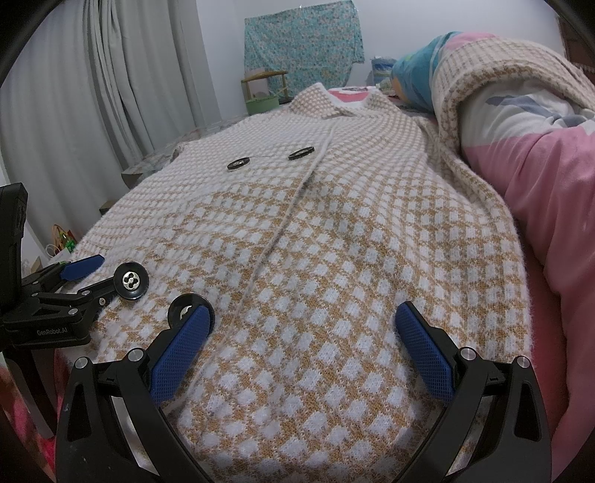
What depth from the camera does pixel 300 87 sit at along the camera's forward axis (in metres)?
1.910

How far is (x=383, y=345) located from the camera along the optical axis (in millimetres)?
95

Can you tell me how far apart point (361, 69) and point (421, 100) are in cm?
173.6

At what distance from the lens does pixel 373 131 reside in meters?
0.336

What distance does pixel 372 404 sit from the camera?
0.245 ft

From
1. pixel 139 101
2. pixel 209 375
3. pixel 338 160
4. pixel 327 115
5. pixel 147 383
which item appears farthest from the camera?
pixel 139 101

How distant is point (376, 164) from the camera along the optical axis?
0.223 meters

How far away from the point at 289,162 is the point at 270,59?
7.801ft

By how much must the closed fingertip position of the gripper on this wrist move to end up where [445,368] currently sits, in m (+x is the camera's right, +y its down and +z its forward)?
(0.047, 0.006, -0.071)

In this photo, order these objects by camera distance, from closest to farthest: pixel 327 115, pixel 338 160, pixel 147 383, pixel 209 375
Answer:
pixel 147 383 → pixel 209 375 → pixel 338 160 → pixel 327 115

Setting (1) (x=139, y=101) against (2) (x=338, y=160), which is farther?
(1) (x=139, y=101)

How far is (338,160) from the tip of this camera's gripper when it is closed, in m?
0.151

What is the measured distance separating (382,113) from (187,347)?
1.670 feet

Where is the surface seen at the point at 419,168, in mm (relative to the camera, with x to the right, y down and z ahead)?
(121, -78, 209)

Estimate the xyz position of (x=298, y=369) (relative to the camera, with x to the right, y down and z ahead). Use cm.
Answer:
(-0.3, 5.6, 9.0)

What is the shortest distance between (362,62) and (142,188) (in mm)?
2243

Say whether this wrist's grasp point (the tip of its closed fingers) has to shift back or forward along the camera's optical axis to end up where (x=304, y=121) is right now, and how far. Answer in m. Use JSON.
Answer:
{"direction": "forward", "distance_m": 0.278}

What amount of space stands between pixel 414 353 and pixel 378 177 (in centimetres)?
15.9

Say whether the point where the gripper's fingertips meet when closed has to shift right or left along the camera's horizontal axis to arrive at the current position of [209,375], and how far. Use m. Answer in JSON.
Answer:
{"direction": "left", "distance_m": 0.045}

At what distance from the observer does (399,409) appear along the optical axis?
72 millimetres

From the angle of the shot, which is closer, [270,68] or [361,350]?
[361,350]

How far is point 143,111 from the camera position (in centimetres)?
141.7

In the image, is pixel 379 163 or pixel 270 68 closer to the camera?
pixel 379 163

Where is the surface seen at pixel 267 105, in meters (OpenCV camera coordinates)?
(-0.168, -0.629, 0.898)

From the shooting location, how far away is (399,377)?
83mm

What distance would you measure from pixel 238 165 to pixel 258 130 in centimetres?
19.3

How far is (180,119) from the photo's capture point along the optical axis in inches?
69.56
